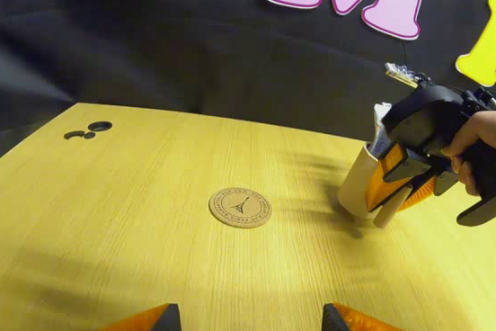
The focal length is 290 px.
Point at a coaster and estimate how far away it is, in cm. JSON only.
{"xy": [238, 206], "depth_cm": 41.7}
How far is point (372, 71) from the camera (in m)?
0.570
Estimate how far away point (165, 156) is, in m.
0.504
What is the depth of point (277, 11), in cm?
47.5
